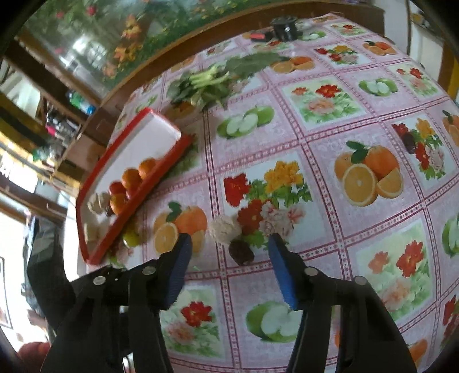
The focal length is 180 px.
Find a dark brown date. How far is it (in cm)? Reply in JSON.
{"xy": [241, 252], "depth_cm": 15.8}
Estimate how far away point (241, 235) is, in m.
0.18
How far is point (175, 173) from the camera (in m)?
0.25
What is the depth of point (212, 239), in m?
0.19
